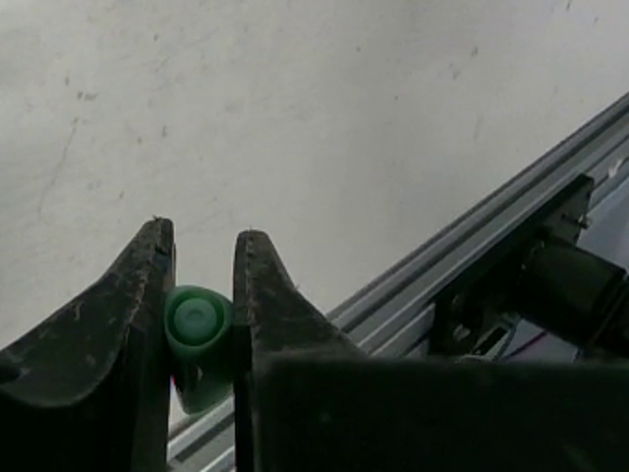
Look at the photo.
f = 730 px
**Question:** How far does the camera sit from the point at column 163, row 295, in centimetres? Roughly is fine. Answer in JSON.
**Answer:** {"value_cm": 11}

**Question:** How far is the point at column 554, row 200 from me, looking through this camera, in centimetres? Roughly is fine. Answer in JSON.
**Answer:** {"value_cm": 55}

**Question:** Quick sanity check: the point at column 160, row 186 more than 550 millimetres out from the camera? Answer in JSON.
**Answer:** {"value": false}

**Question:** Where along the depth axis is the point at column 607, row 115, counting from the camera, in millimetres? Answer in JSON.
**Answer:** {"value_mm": 583}

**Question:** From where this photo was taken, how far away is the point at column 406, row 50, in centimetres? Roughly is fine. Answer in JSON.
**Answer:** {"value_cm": 31}

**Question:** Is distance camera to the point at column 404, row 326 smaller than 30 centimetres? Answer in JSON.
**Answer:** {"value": false}

